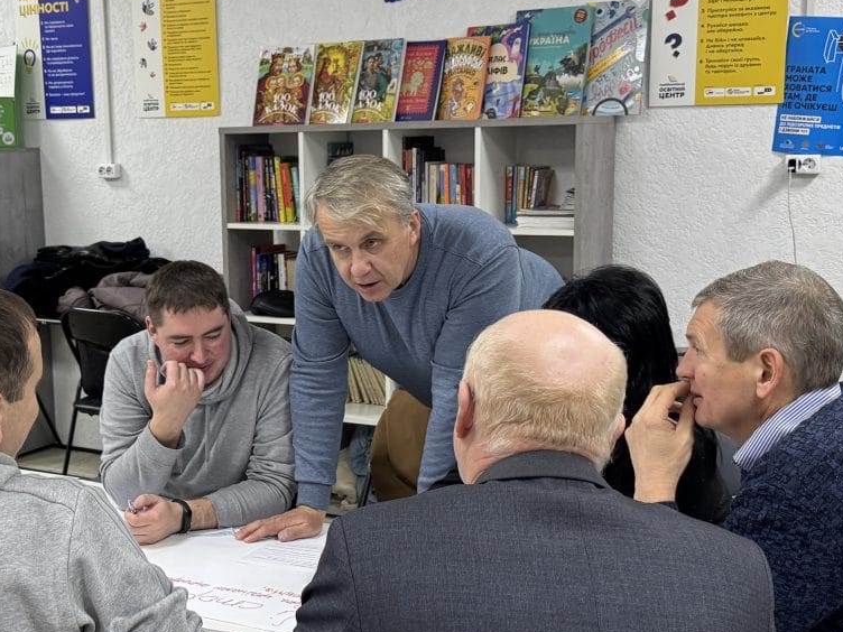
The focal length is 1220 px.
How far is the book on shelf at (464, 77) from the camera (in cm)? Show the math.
Endpoints: (469, 35), (459, 121)
Physical span ≈ 34.1 cm
Span in pixels = sqrt((469 - 459)^2 + (121 - 35)^2) = 87 px
Depth = focal length * physical span / span in pixels = 1220 * 34.1 / 87 = 478.2 cm
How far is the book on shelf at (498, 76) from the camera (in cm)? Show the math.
Endpoints: (497, 24), (509, 118)
Physical span ≈ 36.7 cm
Span in pixels = sqrt((509 - 497)^2 + (118 - 24)^2) = 95 px
Depth = focal length * physical span / span in pixels = 1220 * 36.7 / 95 = 471.3 cm
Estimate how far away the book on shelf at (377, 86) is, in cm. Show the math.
Endpoints: (386, 39), (370, 124)
Physical span ≈ 35.1 cm
Span in pixels = sqrt((386 - 370)^2 + (124 - 39)^2) = 86 px
Depth = focal length * physical span / span in pixels = 1220 * 35.1 / 86 = 497.9 cm
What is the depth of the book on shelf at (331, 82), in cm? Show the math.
Endpoints: (340, 42), (329, 124)
Physical span ≈ 34.8 cm
Span in pixels = sqrt((340 - 329)^2 + (124 - 42)^2) = 83 px
Depth = focal length * physical span / span in pixels = 1220 * 34.8 / 83 = 511.5 cm
